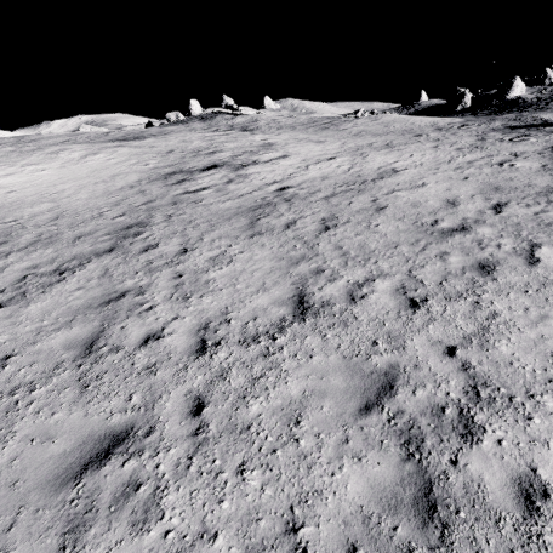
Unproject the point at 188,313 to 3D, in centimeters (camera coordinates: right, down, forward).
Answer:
(-182, 75, 778)

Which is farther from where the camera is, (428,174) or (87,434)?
(428,174)

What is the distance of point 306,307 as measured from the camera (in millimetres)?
7834

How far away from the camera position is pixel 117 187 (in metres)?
15.5

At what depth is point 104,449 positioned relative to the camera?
508 cm

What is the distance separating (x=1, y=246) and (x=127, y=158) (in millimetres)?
9785

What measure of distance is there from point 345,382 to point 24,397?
5084mm

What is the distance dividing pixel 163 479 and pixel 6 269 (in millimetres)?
8173

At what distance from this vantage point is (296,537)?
13.7ft

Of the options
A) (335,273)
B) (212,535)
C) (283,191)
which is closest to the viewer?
(212,535)

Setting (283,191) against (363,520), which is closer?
(363,520)

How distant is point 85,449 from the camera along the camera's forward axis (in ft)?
16.7

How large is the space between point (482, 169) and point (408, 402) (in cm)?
1295

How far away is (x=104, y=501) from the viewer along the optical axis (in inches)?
176

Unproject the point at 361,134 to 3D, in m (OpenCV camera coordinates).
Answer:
(6.08, -10.41, 28.82)

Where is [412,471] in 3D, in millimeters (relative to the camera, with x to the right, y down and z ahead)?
(1585, 2299, 4842)

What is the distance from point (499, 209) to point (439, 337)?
267 inches

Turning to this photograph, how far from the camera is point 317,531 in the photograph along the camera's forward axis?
13.9 feet

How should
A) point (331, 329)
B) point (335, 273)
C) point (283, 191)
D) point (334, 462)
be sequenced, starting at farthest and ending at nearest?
point (283, 191) > point (335, 273) > point (331, 329) > point (334, 462)

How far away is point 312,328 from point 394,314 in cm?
158

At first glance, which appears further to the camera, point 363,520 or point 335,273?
point 335,273

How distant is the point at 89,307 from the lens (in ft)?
26.5

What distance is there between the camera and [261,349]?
6.77m
